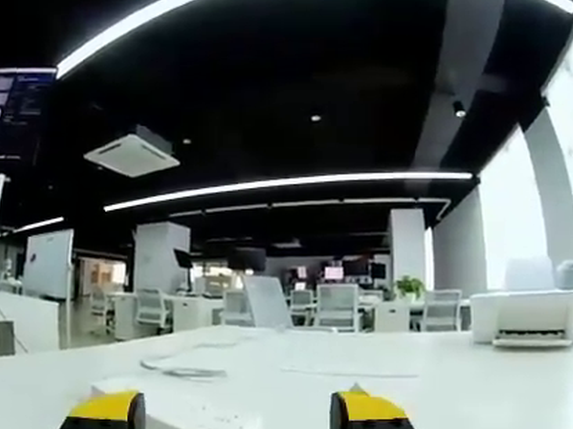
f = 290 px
Of the spot at pixel (x=420, y=141) and the spot at pixel (x=229, y=36), which has the smaller depth? Answer: The spot at pixel (x=229, y=36) sits closer.
From the camera, how far is the spot at pixel (x=191, y=24)? Answer: Its depth is about 187 cm.
Given 32 cm, is the spot at pixel (x=136, y=356) nearer the camera than that? Answer: no
Need depth of the spot at pixel (x=53, y=280) from the camera. Answer: The spot at pixel (x=53, y=280) sits about 188 cm away.
What's the 3D distance the spot at pixel (x=299, y=296) to the spot at pixel (x=420, y=141)? Answer: The distance is about 359 cm.
